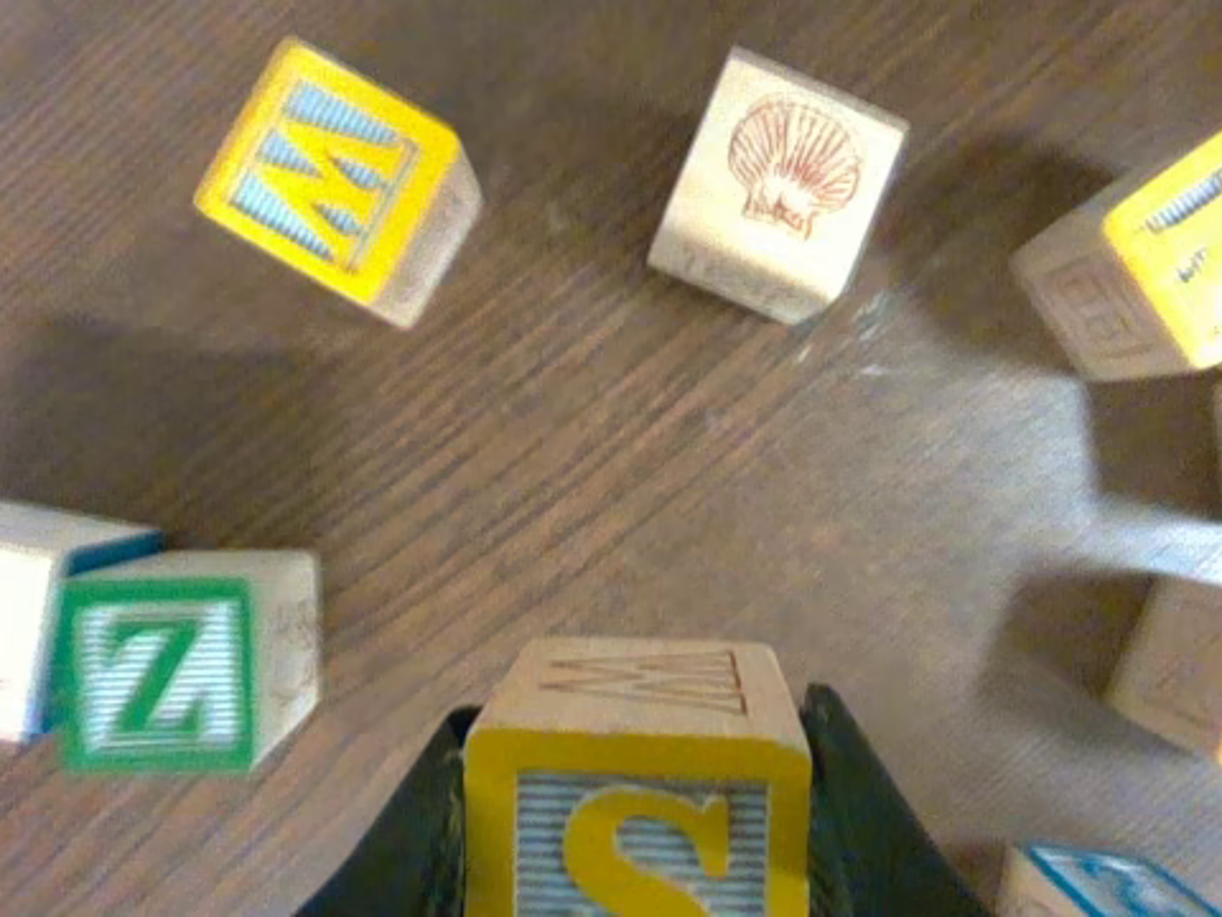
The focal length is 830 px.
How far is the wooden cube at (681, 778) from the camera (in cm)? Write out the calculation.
True size ≈ 3.1 cm
Edges: (464, 778), (810, 778)
Apparent size = 810 − 464 = 346 px
Distance = focal length × true size ÷ apparent size = 830 × 3.1 ÷ 346 = 7.4 cm
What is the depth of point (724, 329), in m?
0.157
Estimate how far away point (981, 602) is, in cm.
16.0
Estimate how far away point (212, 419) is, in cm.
15.3
